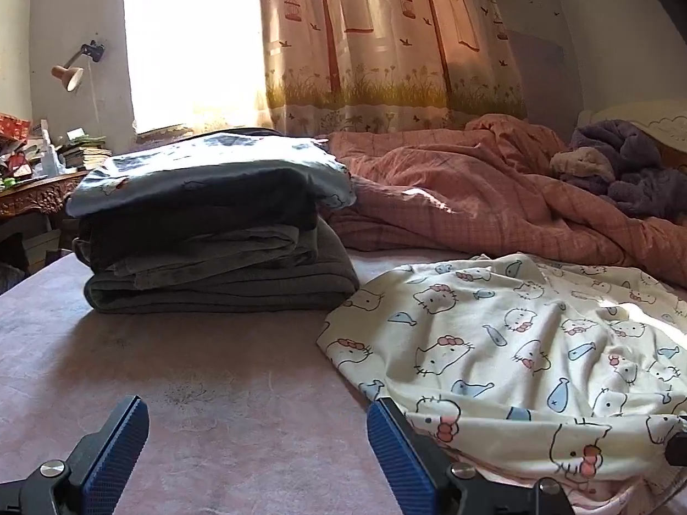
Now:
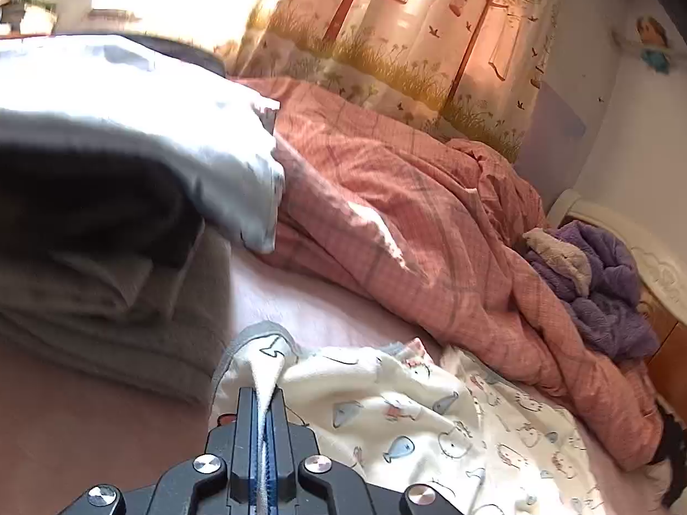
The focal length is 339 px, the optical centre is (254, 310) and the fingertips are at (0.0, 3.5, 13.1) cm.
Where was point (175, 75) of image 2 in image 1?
[266, 142]
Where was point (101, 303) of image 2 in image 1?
[281, 249]
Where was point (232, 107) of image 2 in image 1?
[303, 147]
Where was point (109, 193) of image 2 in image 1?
[269, 191]
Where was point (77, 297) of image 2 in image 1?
[267, 250]
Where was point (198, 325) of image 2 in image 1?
[336, 261]
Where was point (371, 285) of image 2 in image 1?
[437, 236]
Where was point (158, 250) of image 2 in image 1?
[299, 220]
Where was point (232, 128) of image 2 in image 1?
[310, 154]
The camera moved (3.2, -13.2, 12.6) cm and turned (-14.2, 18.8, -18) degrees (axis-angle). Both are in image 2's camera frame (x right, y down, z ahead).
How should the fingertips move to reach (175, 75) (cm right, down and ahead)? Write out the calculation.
Same point in image 1: (266, 142)
Lens distortion: too large to triangulate
Estimated depth ≈ 18.3 cm
Right of the camera ≈ -5.3 cm
Down from the camera ≈ -15.8 cm
From the fingertips = (right, down, depth) - fingertips = (-5.3, -15.8, 18.3) - (0.0, 3.5, 13.1) = (-5.3, -19.3, 5.2) cm
Is that point where the fingertips would close? no
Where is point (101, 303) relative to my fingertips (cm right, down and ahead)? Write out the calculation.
Same point in image 1: (281, 249)
Lens distortion: small
Corrected for the turn = (281, 249) rotated by (14.2, -18.8, 18) degrees = (201, 149)
Disparity in y = 149 - 303 = -154 px
Pixels from centre = 149 - 310 = -161 px
Depth = (focal length × move down - pixels from centre × move ahead) / disparity = (339 × (-13.2) - (-161) × 12.6) / (-154) = (-4474.8 - (-2028.6)) / (-154) = -2446.2 / (-154) = 15.9 cm
Right of the camera ≈ -7.7 cm
Down from the camera ≈ -0.3 cm
From the fingertips = (right, down, depth) - fingertips = (-7.7, -0.3, 15.9) - (0.0, 3.5, 13.1) = (-7.7, -3.8, 2.8) cm
Is that point where the fingertips would close? no
